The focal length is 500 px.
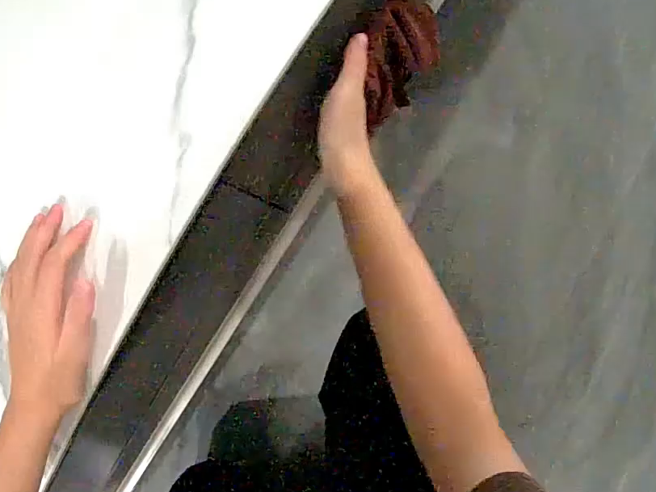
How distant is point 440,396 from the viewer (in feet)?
1.066

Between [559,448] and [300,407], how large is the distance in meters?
0.376

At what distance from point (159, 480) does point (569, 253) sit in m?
0.730

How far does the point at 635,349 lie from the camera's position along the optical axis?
0.580 meters

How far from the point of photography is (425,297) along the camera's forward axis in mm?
351

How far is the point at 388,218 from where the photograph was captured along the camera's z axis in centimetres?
36.6

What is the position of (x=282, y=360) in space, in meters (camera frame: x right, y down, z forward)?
(-0.065, 0.166, 0.706)

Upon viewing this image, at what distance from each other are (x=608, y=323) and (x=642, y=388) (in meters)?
0.106

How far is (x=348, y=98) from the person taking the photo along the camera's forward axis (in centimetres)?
35.3

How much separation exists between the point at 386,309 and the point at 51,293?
0.234 m

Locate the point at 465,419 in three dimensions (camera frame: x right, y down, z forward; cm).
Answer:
(9.5, 11.5, 31.3)

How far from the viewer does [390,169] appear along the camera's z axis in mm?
692

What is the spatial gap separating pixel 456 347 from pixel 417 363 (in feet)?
0.099

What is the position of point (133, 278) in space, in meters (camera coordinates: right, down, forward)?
(-0.123, 0.020, 0.298)

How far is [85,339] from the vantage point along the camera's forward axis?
27.9 centimetres

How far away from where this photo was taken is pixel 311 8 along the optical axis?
0.288m

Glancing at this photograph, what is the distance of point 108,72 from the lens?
31.4 centimetres
